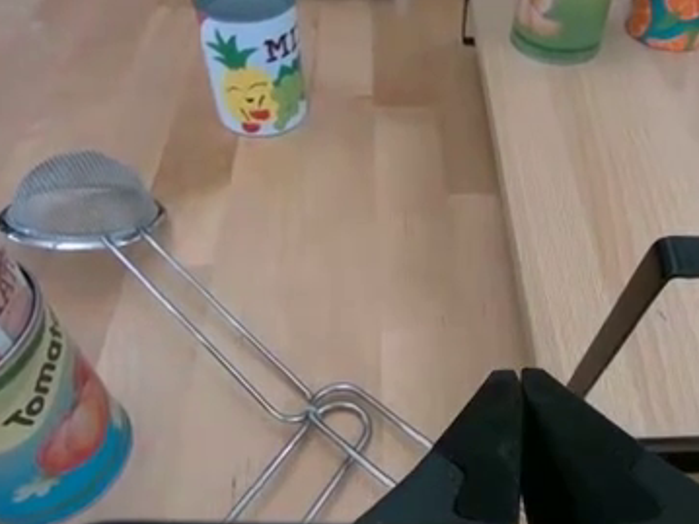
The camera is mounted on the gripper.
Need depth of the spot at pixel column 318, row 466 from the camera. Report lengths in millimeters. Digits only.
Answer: 289
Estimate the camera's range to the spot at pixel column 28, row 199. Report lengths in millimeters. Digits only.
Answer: 372
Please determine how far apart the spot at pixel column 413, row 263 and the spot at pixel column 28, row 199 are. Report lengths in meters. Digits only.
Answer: 0.212
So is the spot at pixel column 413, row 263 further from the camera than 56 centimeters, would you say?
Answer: No.
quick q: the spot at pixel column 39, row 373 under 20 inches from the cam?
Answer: Yes.
